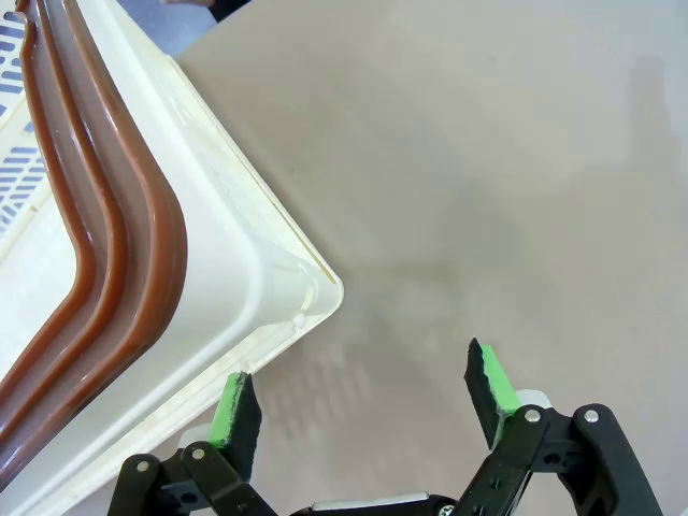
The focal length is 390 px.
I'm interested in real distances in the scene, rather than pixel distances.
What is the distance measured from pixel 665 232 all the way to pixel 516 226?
0.430 feet

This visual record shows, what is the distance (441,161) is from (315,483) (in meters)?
0.236

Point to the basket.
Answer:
(253,253)

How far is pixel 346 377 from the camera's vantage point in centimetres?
24.6

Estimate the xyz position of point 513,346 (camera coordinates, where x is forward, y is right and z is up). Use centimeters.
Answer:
(23.4, 11.0, -5.4)

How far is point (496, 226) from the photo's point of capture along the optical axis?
24.2 centimetres

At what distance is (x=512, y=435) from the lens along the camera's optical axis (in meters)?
0.085

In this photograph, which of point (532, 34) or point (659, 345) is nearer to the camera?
point (659, 345)

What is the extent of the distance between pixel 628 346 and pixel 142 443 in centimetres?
36.5

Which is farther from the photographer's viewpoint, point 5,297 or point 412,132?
point 5,297

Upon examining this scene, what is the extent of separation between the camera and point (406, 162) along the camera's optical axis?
25.4 cm

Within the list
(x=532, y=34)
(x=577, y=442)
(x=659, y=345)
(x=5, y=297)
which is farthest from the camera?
(x=5, y=297)

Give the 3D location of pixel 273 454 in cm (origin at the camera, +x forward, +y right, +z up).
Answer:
(24.7, -4.9, -13.2)

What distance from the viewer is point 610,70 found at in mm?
240

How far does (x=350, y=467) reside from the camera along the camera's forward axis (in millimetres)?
239

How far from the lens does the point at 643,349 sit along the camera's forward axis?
219 millimetres

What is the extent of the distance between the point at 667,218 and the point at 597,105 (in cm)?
10.3

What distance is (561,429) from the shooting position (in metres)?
0.089
